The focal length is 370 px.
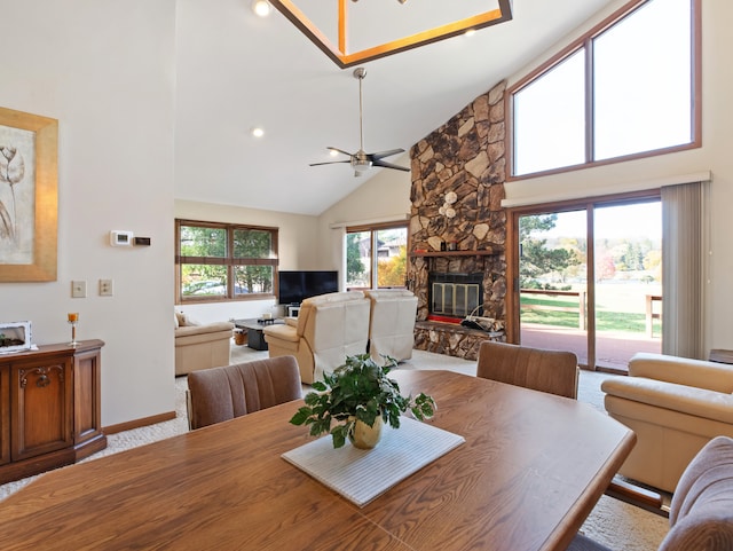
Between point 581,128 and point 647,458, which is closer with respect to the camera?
point 647,458

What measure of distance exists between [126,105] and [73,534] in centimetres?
311

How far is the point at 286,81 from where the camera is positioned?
4574mm

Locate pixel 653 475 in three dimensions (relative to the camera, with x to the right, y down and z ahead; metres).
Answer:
(1.54, 1.08, 1.98)

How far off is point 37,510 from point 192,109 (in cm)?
492

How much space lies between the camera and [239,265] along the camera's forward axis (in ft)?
24.6

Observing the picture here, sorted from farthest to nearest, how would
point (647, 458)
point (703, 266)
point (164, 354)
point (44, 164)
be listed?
point (703, 266) → point (164, 354) → point (44, 164) → point (647, 458)

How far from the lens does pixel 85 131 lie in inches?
107

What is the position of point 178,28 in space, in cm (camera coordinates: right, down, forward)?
(-184, -242, 361)

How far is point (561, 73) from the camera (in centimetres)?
505

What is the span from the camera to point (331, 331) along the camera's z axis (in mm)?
4047

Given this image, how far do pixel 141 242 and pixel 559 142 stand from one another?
16.9ft

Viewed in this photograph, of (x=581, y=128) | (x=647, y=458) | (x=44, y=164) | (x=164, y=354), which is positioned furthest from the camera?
(x=581, y=128)

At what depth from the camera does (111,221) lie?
2.84 m

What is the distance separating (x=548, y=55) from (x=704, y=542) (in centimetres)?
596

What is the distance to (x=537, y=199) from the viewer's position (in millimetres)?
5023

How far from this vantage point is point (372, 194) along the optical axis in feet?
24.7

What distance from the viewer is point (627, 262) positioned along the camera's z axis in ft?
14.7

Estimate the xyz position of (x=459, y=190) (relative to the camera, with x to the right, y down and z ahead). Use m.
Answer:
(1.53, -1.39, 6.04)

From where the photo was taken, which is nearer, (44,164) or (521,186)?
(44,164)

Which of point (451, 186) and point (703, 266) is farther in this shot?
point (451, 186)

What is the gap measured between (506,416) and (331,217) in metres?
7.38

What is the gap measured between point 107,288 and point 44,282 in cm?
37
